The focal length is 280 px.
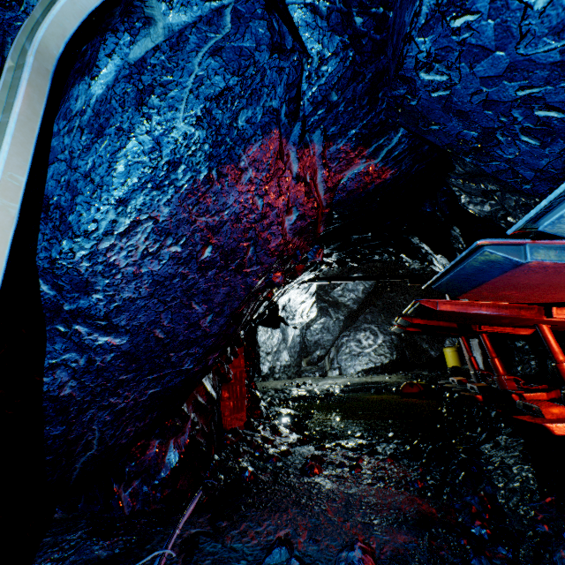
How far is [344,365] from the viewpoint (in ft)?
53.2

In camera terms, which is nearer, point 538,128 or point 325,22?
point 538,128

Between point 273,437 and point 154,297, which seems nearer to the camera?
point 154,297

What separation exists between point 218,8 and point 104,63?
0.70m

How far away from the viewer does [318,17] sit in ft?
5.65

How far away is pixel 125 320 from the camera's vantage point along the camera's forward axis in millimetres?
2082

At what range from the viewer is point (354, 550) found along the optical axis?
2.10 m

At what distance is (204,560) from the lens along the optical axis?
2295 mm

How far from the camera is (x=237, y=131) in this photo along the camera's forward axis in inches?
68.6

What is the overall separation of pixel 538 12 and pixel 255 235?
1798 mm

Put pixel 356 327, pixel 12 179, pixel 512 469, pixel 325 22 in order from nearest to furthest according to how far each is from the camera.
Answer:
pixel 12 179 < pixel 325 22 < pixel 512 469 < pixel 356 327

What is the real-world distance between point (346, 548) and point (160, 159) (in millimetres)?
3014

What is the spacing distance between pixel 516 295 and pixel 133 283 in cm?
400

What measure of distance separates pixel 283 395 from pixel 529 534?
365 inches

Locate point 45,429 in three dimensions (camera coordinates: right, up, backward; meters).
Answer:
(-1.85, -1.15, -2.21)

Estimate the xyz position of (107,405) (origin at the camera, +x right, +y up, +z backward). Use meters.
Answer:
(-1.51, -1.06, -2.44)

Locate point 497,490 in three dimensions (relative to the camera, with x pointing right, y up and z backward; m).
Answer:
(2.26, -2.19, -2.97)

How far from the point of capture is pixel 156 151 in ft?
5.19

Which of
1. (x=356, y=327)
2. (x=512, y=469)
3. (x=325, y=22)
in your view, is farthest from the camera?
(x=356, y=327)

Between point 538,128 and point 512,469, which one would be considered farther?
point 512,469

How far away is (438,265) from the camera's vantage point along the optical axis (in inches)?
229

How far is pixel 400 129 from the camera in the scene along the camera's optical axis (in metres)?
2.31

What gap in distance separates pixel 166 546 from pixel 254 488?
128cm
